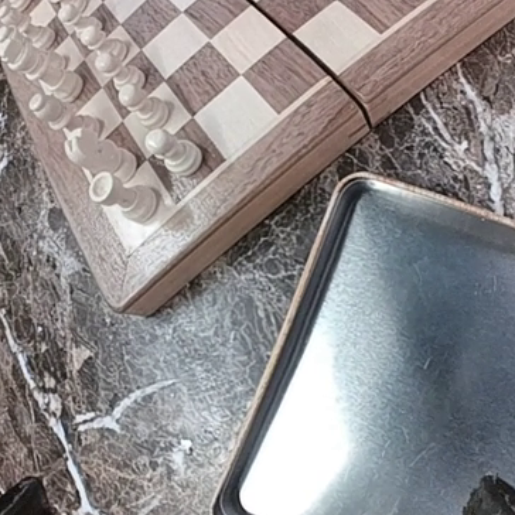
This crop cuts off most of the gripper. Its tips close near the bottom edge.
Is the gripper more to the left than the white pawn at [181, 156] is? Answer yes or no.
No.
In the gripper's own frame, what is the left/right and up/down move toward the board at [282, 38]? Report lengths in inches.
Right 0.4in and up 3.7in.
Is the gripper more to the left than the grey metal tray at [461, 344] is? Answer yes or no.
Yes.
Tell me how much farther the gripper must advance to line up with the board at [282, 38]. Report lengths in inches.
6.7in.
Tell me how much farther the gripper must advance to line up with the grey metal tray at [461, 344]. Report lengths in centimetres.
9.0cm.
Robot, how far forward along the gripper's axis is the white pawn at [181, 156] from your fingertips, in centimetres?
14.2cm.
